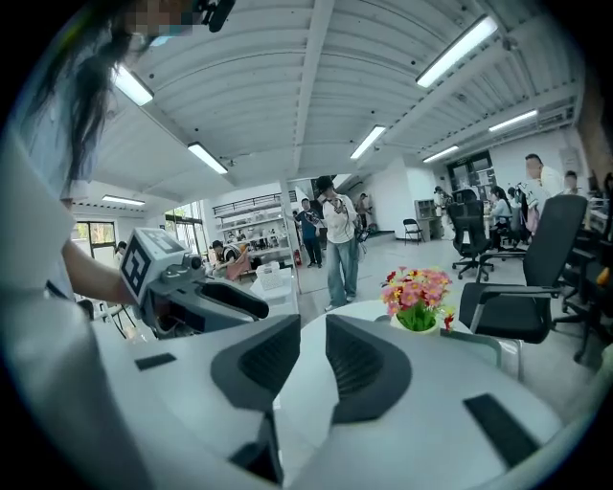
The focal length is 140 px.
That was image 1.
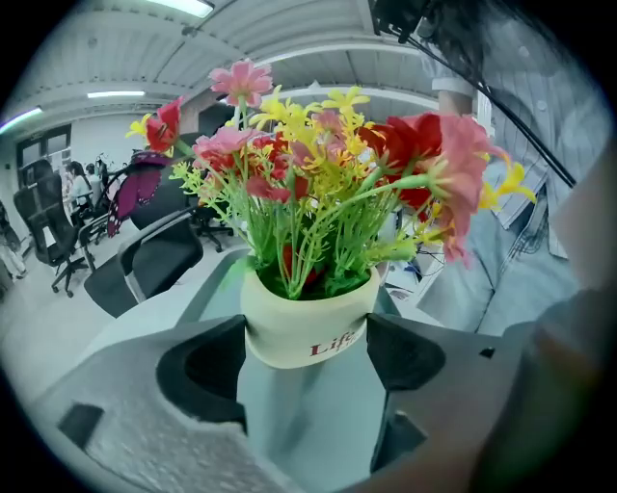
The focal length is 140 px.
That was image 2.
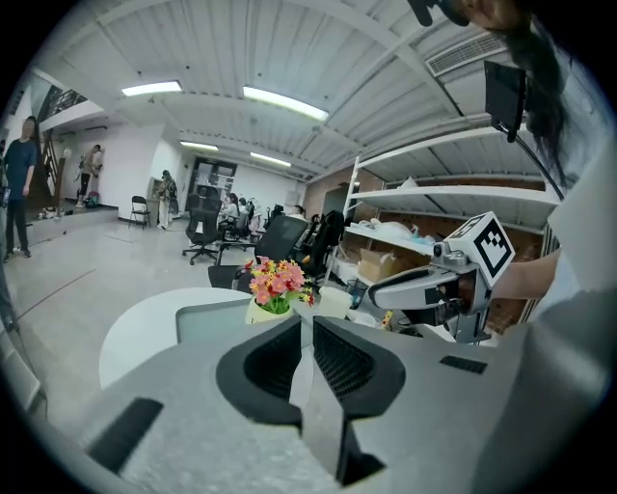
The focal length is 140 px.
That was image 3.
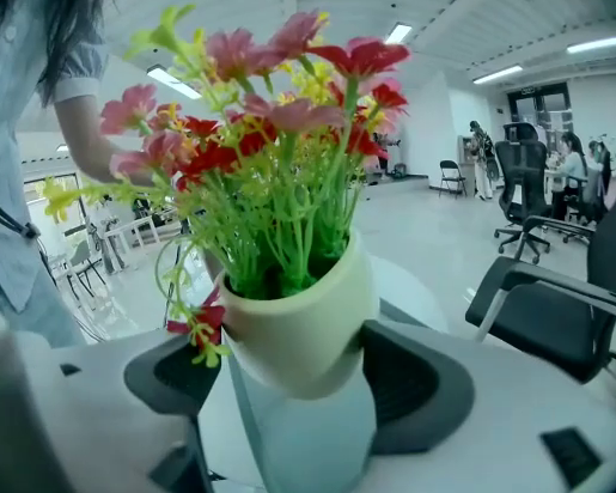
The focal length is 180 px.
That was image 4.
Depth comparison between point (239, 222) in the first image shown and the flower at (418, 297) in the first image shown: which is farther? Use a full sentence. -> Checking point (239, 222) in the first image shown against the flower at (418, 297) in the first image shown, the farther from the camera turns out to be point (239, 222) in the first image shown.
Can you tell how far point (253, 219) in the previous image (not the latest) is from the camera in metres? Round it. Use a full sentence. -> Point (253, 219) in the previous image (not the latest) is at a depth of 3.1 m.
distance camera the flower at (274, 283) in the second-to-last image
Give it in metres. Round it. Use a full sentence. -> Judging by eye, the flower at (274, 283) in the second-to-last image is 0.3 m from the camera.
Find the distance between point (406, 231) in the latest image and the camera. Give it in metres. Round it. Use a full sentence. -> Point (406, 231) in the latest image lies at roughly 2.2 m from the camera.
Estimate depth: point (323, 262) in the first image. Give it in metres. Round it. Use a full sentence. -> The range from the camera to point (323, 262) in the first image is 3.9 m.
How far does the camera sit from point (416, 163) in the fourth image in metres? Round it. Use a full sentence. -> Point (416, 163) in the fourth image is at a depth of 4.2 m.
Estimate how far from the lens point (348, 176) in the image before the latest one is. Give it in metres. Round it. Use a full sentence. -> Point (348, 176) in the image before the latest one is at a depth of 3.2 m.
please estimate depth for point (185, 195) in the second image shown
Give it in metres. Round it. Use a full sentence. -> The camera sees point (185, 195) in the second image shown at a depth of 0.5 m.
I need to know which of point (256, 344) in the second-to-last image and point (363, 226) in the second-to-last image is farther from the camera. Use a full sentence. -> Of the pair point (256, 344) in the second-to-last image and point (363, 226) in the second-to-last image, the one farther out is point (363, 226) in the second-to-last image.
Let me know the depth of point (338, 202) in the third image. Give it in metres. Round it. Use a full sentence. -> The range from the camera to point (338, 202) in the third image is 2.5 m.
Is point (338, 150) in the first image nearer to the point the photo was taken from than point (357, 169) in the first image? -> Yes
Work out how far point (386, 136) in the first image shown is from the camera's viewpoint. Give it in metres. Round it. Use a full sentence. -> In camera coordinates, point (386, 136) in the first image shown has a depth of 2.7 m.
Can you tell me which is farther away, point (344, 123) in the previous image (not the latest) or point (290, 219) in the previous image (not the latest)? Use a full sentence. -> Comparing point (290, 219) in the previous image (not the latest) and point (344, 123) in the previous image (not the latest), the more distant object is point (344, 123) in the previous image (not the latest).
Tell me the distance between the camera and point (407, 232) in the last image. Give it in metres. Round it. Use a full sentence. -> From the lens, point (407, 232) in the last image is about 2.2 m away.
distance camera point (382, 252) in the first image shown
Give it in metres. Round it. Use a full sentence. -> The distance from the camera to point (382, 252) in the first image shown comes out to 3.7 m.
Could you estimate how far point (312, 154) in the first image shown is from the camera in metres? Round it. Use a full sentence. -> The depth at point (312, 154) in the first image shown is 3.2 m.
